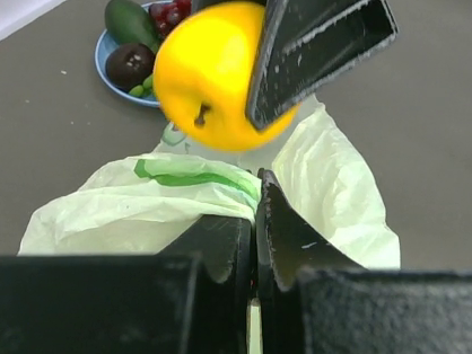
1 inch wide hole, the small dark fruit at 130,63 pass or not
Answer: No.
Which of the small dark fruit at 130,63 or the citrus at 213,73 is the shorter distance from the camera? Answer in a sentence.
Answer: Of the small dark fruit at 130,63 and the citrus at 213,73, nearest the camera position is the citrus.
Measure how far the green avocado-like fruit at 131,23 and the citrus at 213,73 are from each other. Roughly is fine. Answer in a sentence.
Answer: The vector from the green avocado-like fruit at 131,23 to the citrus at 213,73 has a length of 16 inches.
How far is the green avocado-like fruit at 131,23 from where the picture was taken? Roughly is fine. Answer in a sentence.
Answer: The depth of the green avocado-like fruit at 131,23 is 23 inches.
Compute the depth of the round blue plate at 101,55 in camera coordinates. Roughly is fine. Answer in a sentence.
Answer: The distance from the camera to the round blue plate at 101,55 is 23 inches.
